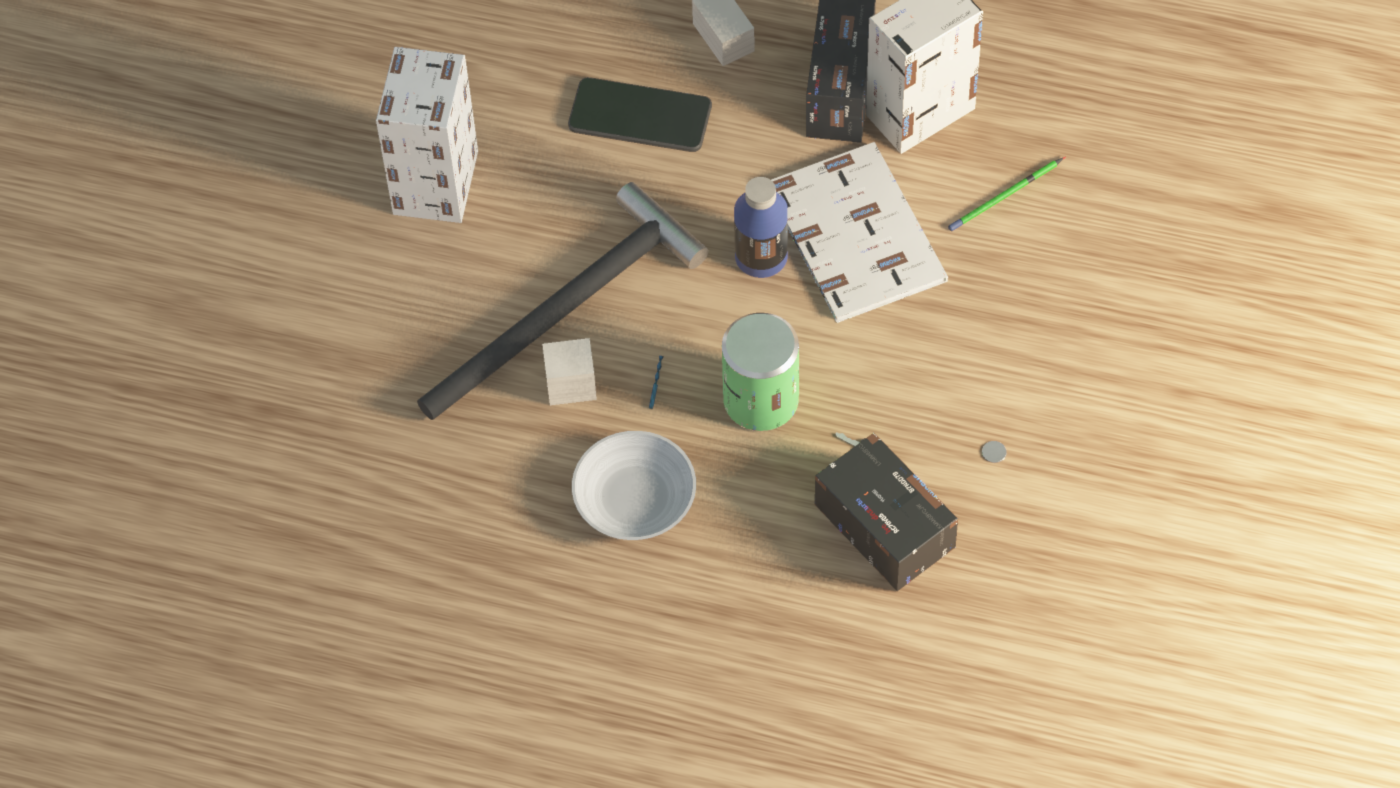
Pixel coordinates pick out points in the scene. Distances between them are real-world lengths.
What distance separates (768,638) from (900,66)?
23.31 inches

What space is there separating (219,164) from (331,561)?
483mm

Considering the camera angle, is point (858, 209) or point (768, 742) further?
point (858, 209)

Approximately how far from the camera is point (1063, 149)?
3.51m

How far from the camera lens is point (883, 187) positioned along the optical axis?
3.48 m

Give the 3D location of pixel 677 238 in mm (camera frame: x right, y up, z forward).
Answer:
(-23, 156, 3436)

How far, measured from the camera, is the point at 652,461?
3329 millimetres

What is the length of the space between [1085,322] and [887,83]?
12.31 inches

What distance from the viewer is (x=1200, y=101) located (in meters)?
3.54

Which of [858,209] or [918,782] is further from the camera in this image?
[858,209]

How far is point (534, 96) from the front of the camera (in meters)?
3.56

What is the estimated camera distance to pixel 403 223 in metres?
3.48

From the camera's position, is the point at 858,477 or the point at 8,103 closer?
the point at 858,477

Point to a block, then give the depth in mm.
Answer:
(569,371), 3331 mm

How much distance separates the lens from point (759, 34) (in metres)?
3.59

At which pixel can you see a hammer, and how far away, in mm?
(572,295), 3407 mm

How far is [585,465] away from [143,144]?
0.61 meters

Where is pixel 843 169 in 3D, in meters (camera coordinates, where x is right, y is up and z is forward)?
(0.147, 0.229, 3.492)

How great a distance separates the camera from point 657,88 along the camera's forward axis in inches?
139.83
